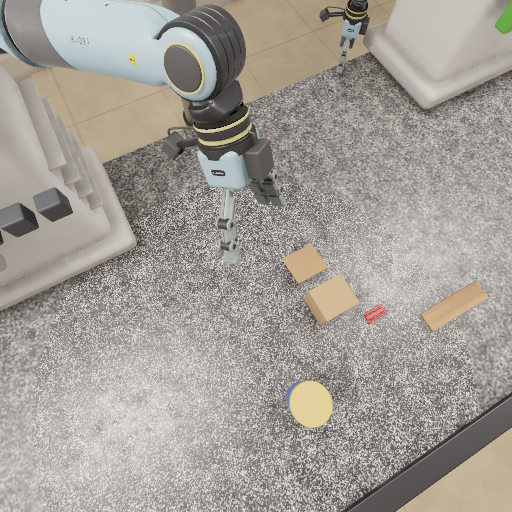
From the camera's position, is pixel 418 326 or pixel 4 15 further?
pixel 418 326

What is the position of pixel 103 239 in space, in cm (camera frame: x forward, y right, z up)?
(79.5, -39.2, 4.2)

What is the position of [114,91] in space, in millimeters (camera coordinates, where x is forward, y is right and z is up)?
(2078, -949, 1104)

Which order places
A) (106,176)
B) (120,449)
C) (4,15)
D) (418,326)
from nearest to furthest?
(4,15)
(120,449)
(418,326)
(106,176)

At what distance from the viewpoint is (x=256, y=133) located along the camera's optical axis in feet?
1.15

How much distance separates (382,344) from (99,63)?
0.77 meters

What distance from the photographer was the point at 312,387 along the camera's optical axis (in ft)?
1.99

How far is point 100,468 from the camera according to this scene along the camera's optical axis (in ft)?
2.20

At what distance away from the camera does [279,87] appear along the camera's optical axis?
209.2 centimetres

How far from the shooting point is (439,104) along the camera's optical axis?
3.325 feet

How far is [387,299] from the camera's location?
79.5 centimetres

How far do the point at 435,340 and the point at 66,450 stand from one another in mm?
889

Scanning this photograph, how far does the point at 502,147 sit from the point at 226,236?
102.7 centimetres

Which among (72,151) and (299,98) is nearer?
(72,151)

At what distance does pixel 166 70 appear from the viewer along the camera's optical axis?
0.28 meters

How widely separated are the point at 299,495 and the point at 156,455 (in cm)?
31.8

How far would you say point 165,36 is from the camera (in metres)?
0.27

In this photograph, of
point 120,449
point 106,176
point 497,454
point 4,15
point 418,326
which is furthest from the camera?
point 497,454

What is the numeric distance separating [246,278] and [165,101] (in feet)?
5.71

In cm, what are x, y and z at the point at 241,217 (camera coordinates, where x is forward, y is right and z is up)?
(87.3, -4.1, 10.9)

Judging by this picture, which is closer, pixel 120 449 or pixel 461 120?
pixel 120 449

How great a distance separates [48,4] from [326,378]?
0.78 meters

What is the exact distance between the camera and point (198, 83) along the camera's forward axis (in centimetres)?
27.9
